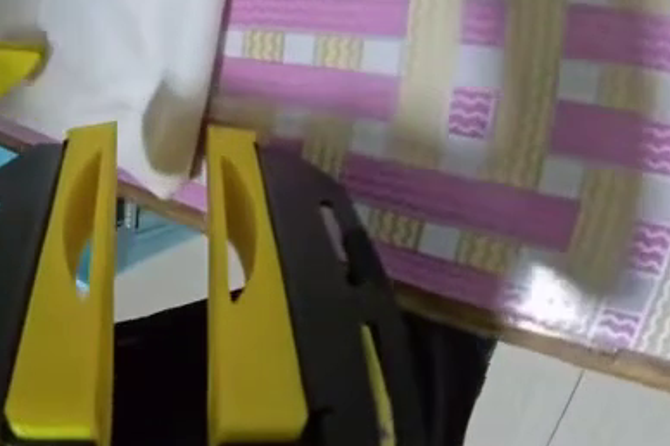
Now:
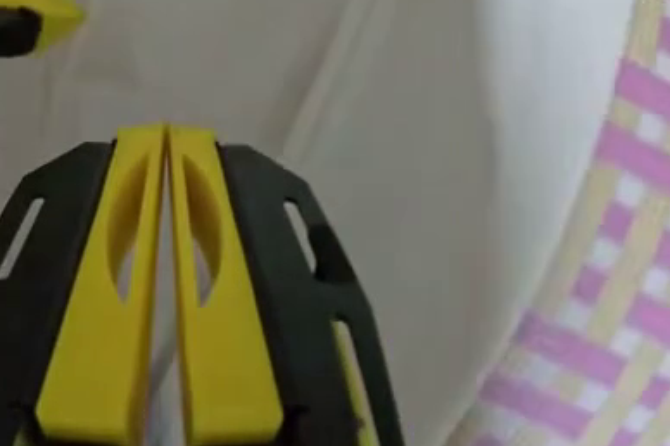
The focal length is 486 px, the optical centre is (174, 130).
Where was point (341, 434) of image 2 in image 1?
on the gripper
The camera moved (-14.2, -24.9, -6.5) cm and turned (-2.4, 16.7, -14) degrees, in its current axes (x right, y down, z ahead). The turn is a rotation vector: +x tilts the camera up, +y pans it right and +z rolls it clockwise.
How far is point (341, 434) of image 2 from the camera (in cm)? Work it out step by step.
Same point in image 1: it moves with the camera, so can't triangulate
Depth by eye ≈ 5.6 cm
